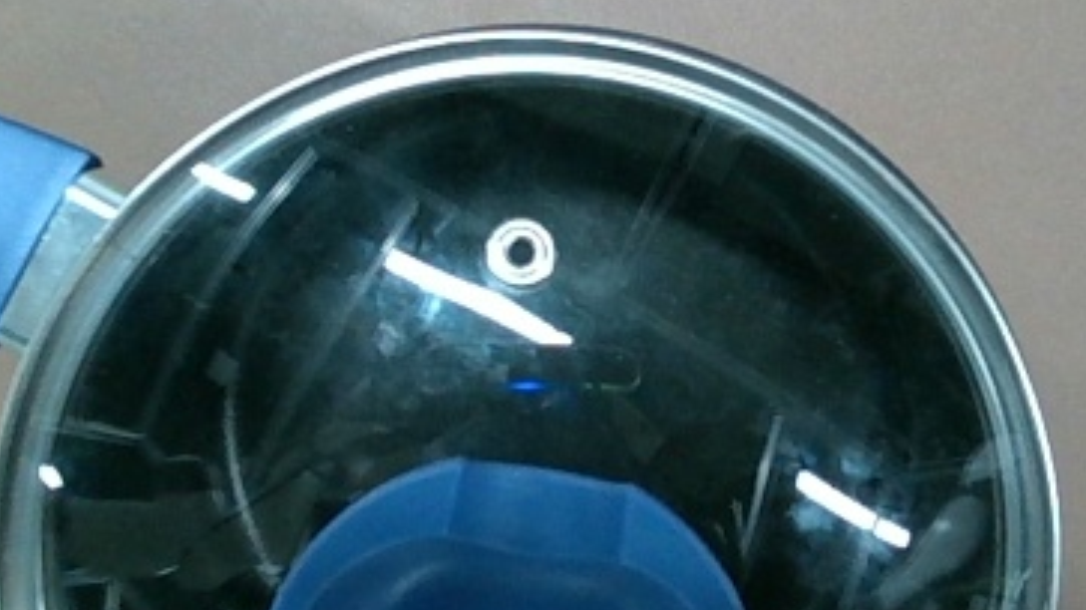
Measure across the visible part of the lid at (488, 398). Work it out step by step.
True size ≈ 14.8 cm
Opposite edges: (22, 375), (1038, 427)
Apparent size = √((1038 − 22)² + (427 − 375)²) = 1017 px
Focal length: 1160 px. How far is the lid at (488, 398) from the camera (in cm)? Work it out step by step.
Distance from the camera = focal length × true size ÷ apparent size = 1160 × 14.8 ÷ 1017 = 16.9 cm
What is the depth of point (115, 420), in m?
0.171
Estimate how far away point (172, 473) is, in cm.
17.3
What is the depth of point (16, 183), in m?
0.181
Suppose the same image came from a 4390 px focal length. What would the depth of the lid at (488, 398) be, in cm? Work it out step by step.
Distance from the camera = focal length × true size ÷ apparent size = 4390 × 14.8 ÷ 1017 = 63.9 cm
